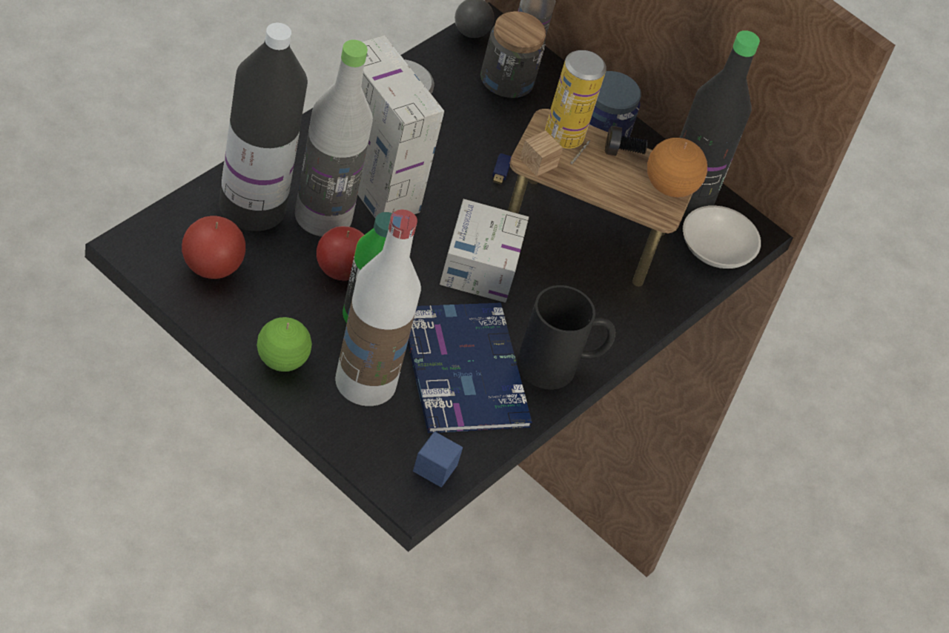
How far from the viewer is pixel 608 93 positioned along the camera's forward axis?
9.335 feet

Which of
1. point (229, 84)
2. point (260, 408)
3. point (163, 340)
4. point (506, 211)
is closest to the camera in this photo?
point (260, 408)

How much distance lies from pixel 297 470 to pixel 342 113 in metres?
1.110

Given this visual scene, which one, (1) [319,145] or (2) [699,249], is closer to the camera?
(1) [319,145]

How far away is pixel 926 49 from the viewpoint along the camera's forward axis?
14.897 feet

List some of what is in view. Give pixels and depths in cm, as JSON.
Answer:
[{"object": "bowl", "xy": [721, 236], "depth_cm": 283.9}, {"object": "box", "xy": [484, 250], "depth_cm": 266.2}]

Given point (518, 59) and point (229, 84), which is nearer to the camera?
point (518, 59)

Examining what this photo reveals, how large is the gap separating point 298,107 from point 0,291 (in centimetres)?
128.5

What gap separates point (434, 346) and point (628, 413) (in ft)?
2.573

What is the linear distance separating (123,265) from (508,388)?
1.663 ft

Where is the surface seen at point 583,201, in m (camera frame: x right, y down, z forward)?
(0.148, -0.156, 2.839)

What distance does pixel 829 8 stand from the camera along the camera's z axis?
8.632 ft

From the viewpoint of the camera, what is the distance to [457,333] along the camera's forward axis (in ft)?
8.654

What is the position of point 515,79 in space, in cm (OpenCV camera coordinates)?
(5.7, -33.0, 290.7)

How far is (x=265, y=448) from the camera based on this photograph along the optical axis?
139.81 inches

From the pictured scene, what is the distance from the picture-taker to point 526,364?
260.8cm

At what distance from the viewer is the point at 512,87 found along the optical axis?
291.9 centimetres

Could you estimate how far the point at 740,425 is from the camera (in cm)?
377.4
